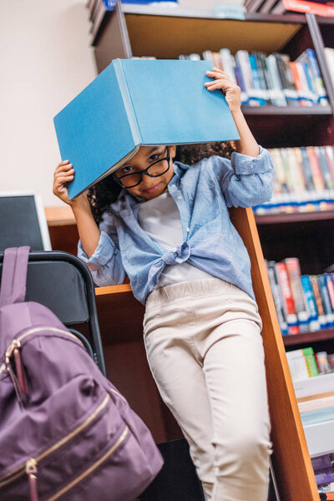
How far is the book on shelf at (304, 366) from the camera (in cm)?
159.9
